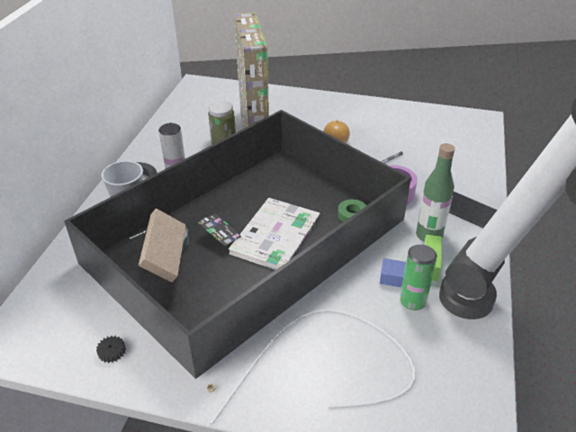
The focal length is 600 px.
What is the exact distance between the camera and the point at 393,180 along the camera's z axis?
131.3cm

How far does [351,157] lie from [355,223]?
0.775ft

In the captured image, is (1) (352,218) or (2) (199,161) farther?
(2) (199,161)

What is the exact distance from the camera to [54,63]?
1250 millimetres

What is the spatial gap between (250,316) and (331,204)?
1.374 ft

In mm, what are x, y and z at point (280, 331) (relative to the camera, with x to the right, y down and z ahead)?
(-14, 216, 1113)

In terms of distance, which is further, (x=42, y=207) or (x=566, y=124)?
(x=42, y=207)

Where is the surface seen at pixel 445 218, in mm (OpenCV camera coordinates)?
(332, 5, 1260)

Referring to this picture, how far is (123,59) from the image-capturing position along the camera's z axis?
5.030 feet

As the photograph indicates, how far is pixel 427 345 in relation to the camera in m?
1.094

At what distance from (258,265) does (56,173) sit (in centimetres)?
49.8

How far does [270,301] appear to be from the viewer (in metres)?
1.099

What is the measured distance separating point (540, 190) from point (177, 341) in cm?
63.5

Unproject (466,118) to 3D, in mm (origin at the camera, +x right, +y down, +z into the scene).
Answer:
(506, -276, 1687)

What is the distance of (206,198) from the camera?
141.4cm

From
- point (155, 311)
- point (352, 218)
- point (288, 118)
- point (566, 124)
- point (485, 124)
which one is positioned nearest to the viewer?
point (566, 124)

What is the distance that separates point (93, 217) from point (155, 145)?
1.381ft

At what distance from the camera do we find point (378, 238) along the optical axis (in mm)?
1308

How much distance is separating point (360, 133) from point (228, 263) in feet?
1.949

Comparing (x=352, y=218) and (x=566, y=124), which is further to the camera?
(x=352, y=218)

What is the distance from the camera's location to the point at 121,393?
1.019 meters

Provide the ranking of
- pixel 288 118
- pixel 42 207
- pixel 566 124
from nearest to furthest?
pixel 566 124 → pixel 42 207 → pixel 288 118

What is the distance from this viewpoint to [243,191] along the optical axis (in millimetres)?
1435
